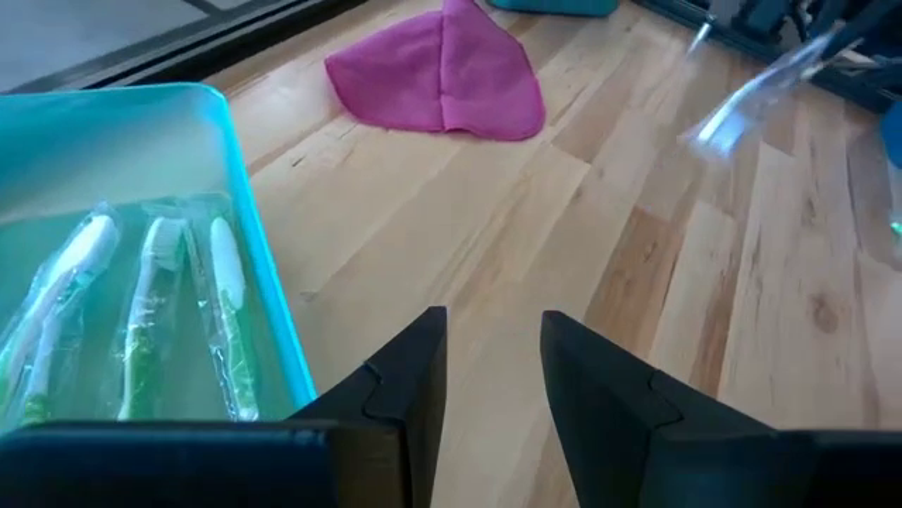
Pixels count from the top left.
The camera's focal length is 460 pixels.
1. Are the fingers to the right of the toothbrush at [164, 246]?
Yes
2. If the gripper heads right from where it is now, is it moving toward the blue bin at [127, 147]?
No
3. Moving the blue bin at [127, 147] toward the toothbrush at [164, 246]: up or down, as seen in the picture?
down
